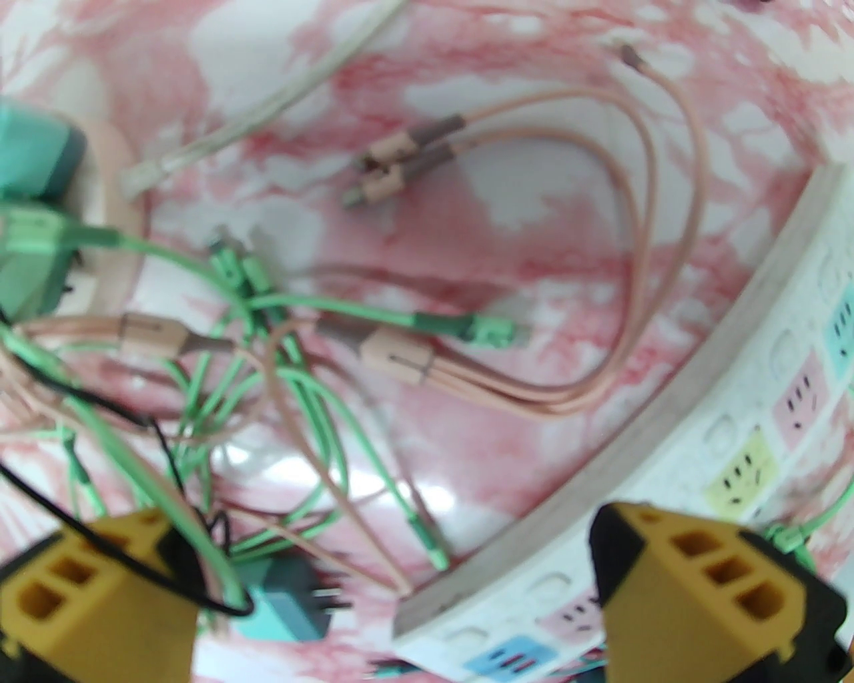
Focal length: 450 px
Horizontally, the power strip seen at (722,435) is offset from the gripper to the right.
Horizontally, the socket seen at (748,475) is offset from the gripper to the right.
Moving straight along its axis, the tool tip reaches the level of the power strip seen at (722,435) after 33 mm.
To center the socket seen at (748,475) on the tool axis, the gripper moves 136 mm to the right and 26 mm down.
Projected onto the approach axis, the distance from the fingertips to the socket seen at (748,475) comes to 25 mm.
